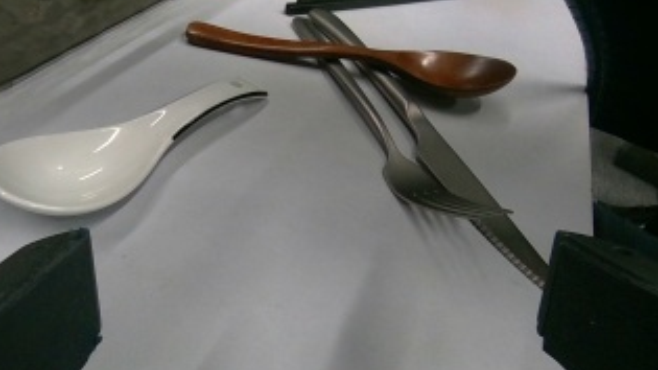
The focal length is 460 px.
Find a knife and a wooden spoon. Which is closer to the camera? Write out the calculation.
Knife: pixel (435, 155), depth ≈ 21.8 cm
Wooden spoon: pixel (464, 74), depth ≈ 25.3 cm
Compare the depths: 21.8 < 25.3
Closer to the camera: knife
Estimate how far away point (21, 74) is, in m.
0.204
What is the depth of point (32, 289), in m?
0.069
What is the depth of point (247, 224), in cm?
17.5
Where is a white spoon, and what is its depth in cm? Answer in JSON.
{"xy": [63, 174], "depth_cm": 16.2}
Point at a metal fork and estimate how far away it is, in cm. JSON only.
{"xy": [414, 185], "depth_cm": 20.3}
